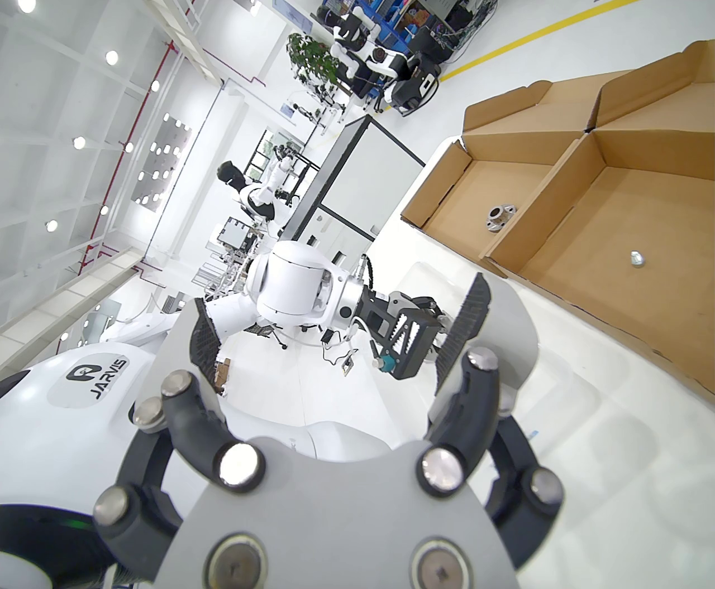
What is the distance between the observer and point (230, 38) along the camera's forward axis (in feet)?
12.752

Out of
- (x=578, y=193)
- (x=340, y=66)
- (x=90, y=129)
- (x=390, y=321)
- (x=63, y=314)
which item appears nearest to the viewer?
(x=390, y=321)

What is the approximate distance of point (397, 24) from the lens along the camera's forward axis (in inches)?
123.14

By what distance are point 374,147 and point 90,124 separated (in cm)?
472.5

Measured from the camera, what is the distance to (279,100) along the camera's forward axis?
13.469 feet

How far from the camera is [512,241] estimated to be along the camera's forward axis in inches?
14.80

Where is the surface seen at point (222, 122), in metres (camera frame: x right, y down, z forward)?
(-1.887, -2.630, 4.155)

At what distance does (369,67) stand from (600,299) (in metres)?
3.196

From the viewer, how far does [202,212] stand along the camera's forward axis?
488.7 centimetres

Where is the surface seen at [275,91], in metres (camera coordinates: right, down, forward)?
(-1.038, -3.075, 4.059)

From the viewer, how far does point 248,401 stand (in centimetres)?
344.4

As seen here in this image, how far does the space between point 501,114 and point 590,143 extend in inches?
13.19

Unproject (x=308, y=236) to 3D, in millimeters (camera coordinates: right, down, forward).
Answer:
(-129, -190, 991)

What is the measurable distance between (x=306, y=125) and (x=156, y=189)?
297.2 cm

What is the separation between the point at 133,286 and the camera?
17.035ft

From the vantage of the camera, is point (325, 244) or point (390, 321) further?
point (325, 244)

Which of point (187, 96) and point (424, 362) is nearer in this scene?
point (424, 362)

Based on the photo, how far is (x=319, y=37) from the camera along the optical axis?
3.180m

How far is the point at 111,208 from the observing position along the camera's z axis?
460.7cm

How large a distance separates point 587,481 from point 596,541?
0.050 m

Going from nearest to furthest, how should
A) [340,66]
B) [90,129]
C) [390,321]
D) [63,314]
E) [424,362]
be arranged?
1. [390,321]
2. [424,362]
3. [340,66]
4. [90,129]
5. [63,314]

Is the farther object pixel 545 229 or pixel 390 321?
pixel 545 229

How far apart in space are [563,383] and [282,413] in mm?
2676
